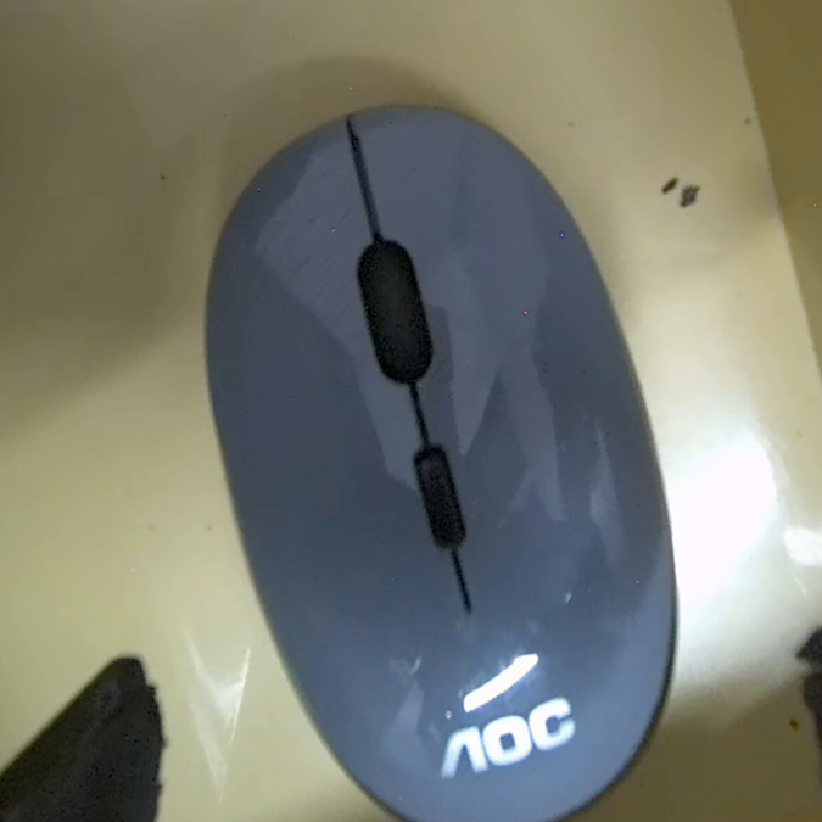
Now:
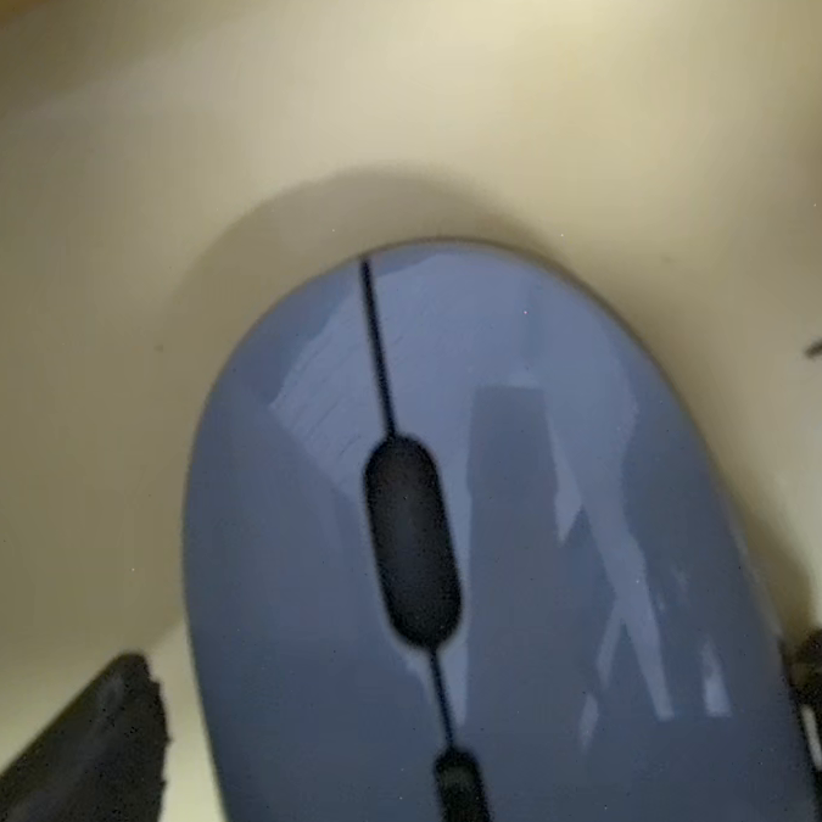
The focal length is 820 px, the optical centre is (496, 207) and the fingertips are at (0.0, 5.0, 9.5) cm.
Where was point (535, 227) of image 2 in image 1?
[477, 97]
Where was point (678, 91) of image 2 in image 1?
out of view
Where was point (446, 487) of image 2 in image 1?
[423, 272]
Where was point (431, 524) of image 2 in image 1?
[410, 300]
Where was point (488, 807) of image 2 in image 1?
[455, 485]
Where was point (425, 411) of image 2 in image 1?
[410, 218]
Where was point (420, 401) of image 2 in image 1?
[407, 212]
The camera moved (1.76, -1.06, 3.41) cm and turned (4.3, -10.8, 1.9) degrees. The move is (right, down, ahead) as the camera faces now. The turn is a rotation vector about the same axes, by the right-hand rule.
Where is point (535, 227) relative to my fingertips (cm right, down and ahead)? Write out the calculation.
In image 1: (477, 97)
Lens distortion: small
Corrected for the turn = (477, 97) rotated by (-4.3, 10.8, -1.9) degrees = (630, 156)
Shift in x = 630 - 535 = 95 px
Pixels from centre = 630 - 496 = 134 px
Depth = (focal length × move right - pixels from centre × move ahead) / shift = (820 × 1.76 - 134 × 3.41) / 95 = (1443.2 - 456.94) / 95 = 986.26 / 95 = 10.4 cm
Right of the camera = (x - centre x) × depth / focal length = (535 - 496) × 10.4 / 820 = 0.5 cm
Down from the camera = (y - centre y) × depth / focal length = (227 - 207) × 10.4 / 820 = 0.3 cm
From the fingertips = (right, down, depth) - fingertips = (0.5, 0.3, 10.4) - (0.0, 5.0, 9.5) = (0.5, -4.7, 0.9) cm
Between the fingers? no
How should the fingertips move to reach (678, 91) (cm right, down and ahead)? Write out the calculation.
In image 1: out of view, so can't triangulate
Depth ≈ 10.1 cm
Right of the camera = (x - centre x) × depth / focal length = (678 - 496) × 10.1 / 820 = 2.2 cm
Down from the camera = (y - centre y) × depth / focal length = (91 - 207) × 10.1 / 820 = -1.4 cm
From the fingertips = (right, down, depth) - fingertips = (2.2, -1.4, 10.1) - (0.0, 5.0, 9.5) = (2.2, -6.4, 0.6) cm
Between the fingers? no
